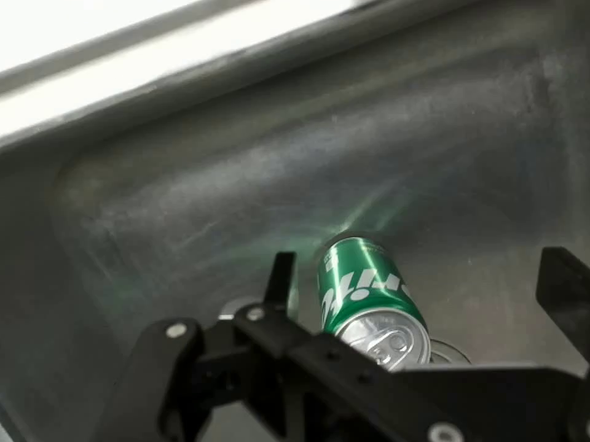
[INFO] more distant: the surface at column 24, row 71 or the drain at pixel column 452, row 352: The drain at pixel column 452, row 352.
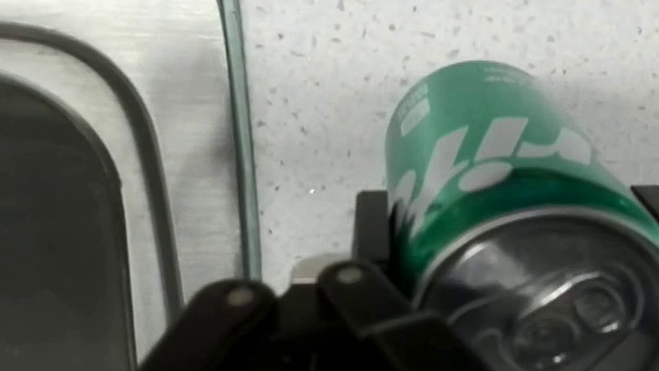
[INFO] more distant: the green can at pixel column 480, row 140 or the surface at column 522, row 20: The surface at column 522, row 20.
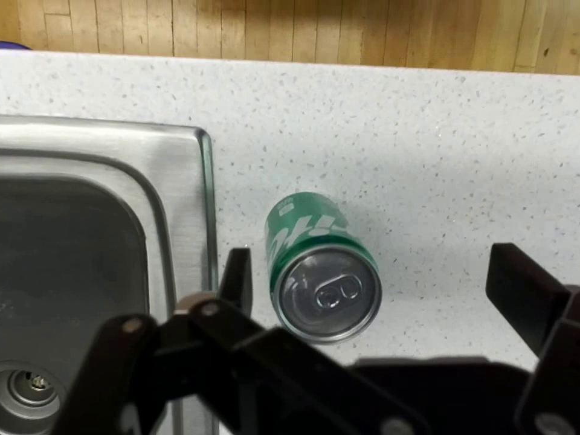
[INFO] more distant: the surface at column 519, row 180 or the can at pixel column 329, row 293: The surface at column 519, row 180.
